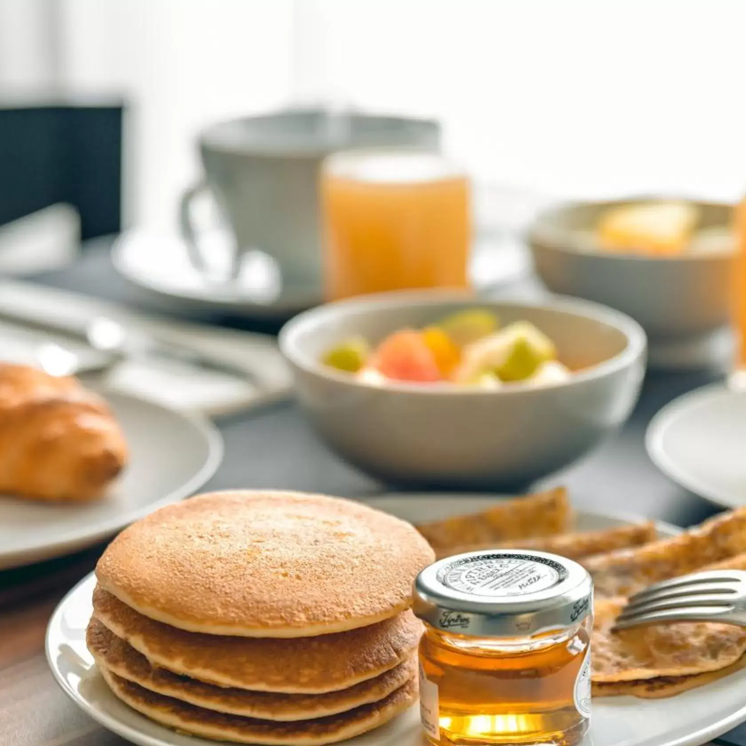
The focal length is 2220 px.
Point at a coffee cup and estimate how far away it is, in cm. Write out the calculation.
Location: (284, 181)
Endpoints: (186, 242), (430, 120)
Span in pixels = √((430 − 186)² + (242 − 120)²) = 273 px
Actual span ≈ 12.9 cm
Distance from the camera = focal length × actual span ÷ span in pixels = 2220 × 12.9 ÷ 273 = 104.9 cm
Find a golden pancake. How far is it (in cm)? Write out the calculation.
Location: (267, 565)
Endpoints: (99, 565), (431, 562)
Span in pixels = √((431 − 99)² + (565 − 562)²) = 332 px
Actual span ≈ 8.9 cm
Distance from the camera = focal length × actual span ÷ span in pixels = 2220 × 8.9 ÷ 332 = 59.5 cm
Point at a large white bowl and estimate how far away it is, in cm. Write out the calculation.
Location: (466, 413)
Endpoints: (299, 395), (636, 395)
Span in pixels = 636 − 299 = 337 px
Actual span ≈ 11.6 cm
Distance from the camera = focal length × actual span ÷ span in pixels = 2220 × 11.6 ÷ 337 = 76.4 cm
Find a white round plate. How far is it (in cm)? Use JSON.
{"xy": [402, 739], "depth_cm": 58.5}
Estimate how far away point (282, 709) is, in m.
0.574
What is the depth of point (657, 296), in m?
0.934
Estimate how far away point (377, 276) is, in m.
0.957
